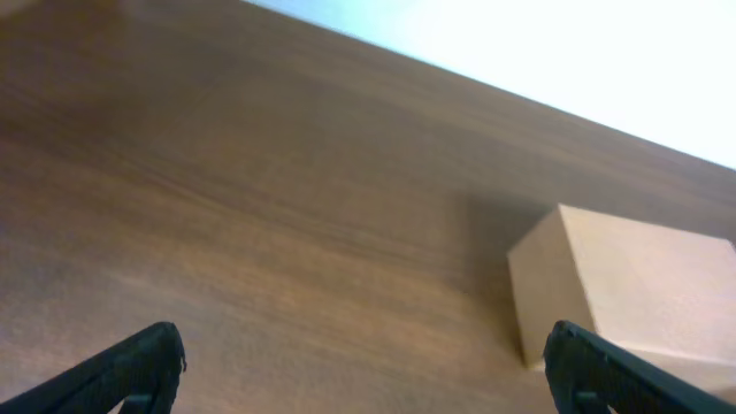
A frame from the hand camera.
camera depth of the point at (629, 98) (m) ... 0.63
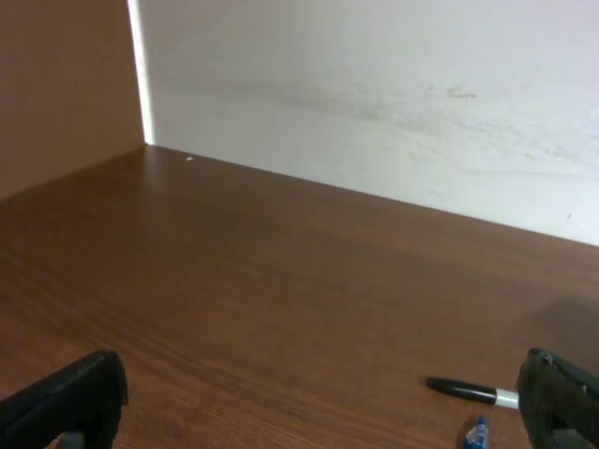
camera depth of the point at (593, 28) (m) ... 0.44
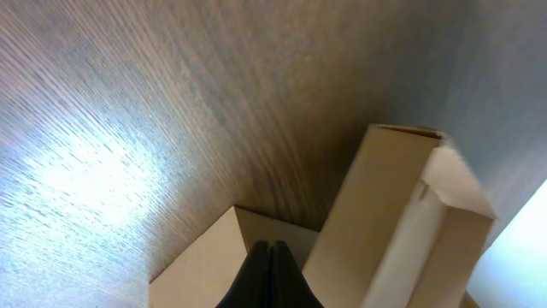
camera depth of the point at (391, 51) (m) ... 0.18
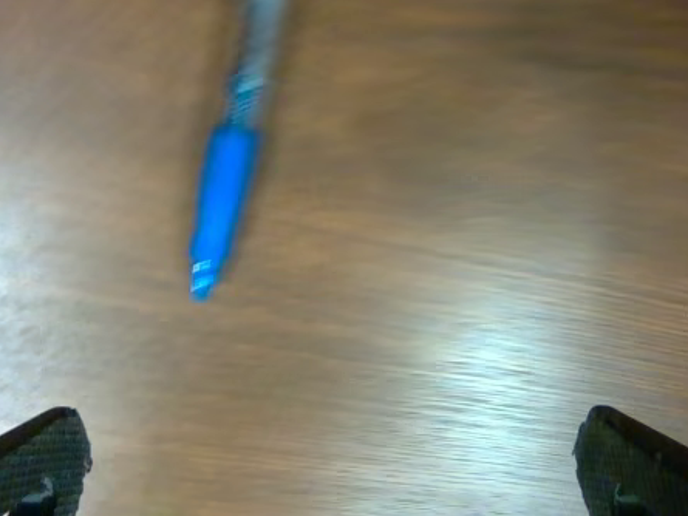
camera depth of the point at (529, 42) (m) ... 0.13
